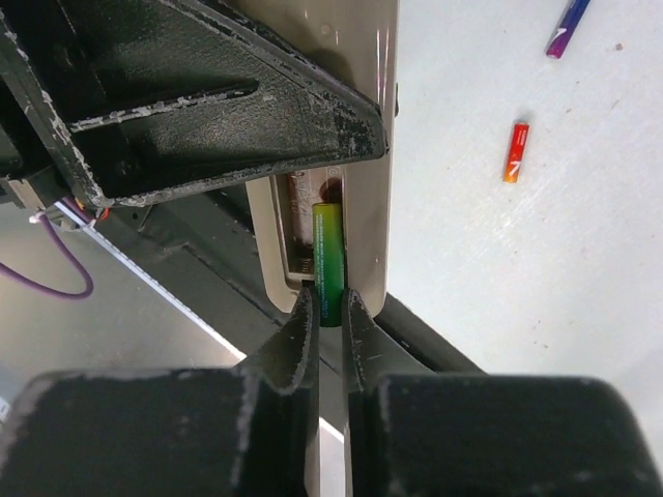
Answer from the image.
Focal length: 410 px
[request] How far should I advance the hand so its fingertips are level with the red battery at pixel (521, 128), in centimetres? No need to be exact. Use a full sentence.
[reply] For the fingertips to be even with the red battery at pixel (521, 128), the arm must advance 17 cm.
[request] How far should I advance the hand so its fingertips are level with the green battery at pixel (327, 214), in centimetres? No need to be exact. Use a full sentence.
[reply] For the fingertips to be even with the green battery at pixel (327, 214), the arm must advance 1 cm.
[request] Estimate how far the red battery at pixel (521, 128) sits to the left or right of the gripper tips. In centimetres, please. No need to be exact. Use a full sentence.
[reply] The TCP must translate sideways to align with the red battery at pixel (521, 128), by 14 cm right.
